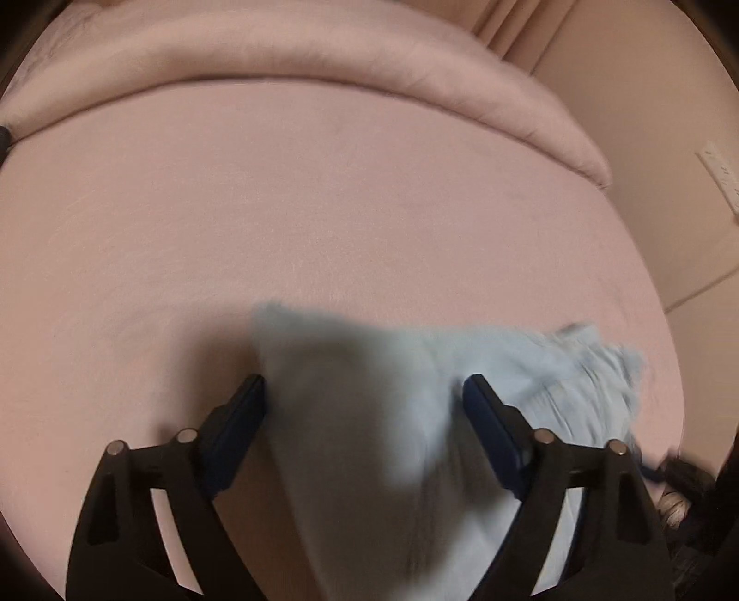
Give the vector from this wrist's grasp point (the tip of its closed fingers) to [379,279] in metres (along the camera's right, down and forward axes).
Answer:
(0.007, -0.050, 0.050)

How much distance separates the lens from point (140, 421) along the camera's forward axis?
0.325ft

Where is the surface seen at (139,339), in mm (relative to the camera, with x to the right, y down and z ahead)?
(-123, 19, 116)

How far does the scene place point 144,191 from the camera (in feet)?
0.49

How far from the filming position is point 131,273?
0.415ft

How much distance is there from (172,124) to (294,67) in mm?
156

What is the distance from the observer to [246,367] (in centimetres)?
13.2

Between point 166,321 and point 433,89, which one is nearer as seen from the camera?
point 166,321

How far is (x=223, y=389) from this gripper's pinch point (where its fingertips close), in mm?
72

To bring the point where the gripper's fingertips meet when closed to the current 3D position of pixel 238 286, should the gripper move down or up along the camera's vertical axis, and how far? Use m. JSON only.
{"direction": "up", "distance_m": 0.044}

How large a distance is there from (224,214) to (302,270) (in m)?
0.07

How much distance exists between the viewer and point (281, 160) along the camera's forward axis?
0.20m

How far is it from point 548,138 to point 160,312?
1.962 ft

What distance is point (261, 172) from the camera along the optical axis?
18.9 cm

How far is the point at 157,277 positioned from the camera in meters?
0.13

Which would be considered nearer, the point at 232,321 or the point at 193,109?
the point at 232,321

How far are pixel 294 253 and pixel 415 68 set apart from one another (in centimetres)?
30.2

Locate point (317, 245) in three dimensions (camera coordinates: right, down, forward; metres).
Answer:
(-0.033, -0.037, 0.177)

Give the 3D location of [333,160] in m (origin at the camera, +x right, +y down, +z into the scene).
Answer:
(-0.029, -0.120, 0.218)

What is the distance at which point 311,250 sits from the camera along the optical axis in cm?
17.4

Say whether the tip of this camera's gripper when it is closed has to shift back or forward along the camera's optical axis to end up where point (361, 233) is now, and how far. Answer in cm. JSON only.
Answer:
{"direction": "forward", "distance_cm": 6.2}

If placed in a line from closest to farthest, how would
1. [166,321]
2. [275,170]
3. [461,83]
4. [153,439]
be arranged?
1. [153,439]
2. [166,321]
3. [275,170]
4. [461,83]

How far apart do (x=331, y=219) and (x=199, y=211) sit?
92 mm

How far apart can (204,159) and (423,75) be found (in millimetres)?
288

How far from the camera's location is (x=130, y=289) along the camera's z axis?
12.3 cm

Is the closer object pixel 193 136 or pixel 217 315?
pixel 217 315

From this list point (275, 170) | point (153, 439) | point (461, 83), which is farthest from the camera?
point (461, 83)
